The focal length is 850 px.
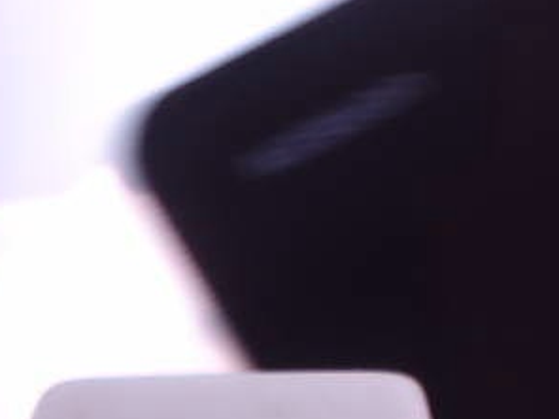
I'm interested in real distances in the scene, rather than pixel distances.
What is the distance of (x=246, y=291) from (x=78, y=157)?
0.045 m

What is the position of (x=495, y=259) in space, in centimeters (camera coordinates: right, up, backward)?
(4.8, -1.1, -18.8)

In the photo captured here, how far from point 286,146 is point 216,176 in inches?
0.60

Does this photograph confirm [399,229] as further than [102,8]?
Yes

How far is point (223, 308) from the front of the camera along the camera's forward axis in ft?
0.607

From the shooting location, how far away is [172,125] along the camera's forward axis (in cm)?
16.7

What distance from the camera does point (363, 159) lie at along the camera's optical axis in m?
0.175

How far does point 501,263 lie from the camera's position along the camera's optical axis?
18.9cm

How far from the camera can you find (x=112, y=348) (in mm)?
190

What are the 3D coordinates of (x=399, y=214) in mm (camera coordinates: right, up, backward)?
(25, -1, -181)

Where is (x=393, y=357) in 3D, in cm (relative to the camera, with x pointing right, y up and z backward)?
(2.6, -3.3, -19.5)

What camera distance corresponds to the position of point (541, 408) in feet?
0.677

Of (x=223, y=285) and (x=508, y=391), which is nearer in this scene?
(x=223, y=285)

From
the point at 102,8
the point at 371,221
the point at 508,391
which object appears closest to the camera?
the point at 102,8

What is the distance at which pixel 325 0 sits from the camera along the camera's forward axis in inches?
6.48

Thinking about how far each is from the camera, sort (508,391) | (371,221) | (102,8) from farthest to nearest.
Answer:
1. (508,391)
2. (371,221)
3. (102,8)

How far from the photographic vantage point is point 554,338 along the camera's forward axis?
19.9 centimetres

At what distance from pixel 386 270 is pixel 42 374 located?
0.077 m

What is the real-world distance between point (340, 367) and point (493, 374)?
0.037 metres

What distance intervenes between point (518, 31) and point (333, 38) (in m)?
0.038

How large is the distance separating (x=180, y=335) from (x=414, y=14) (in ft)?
0.280

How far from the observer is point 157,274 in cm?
18.3
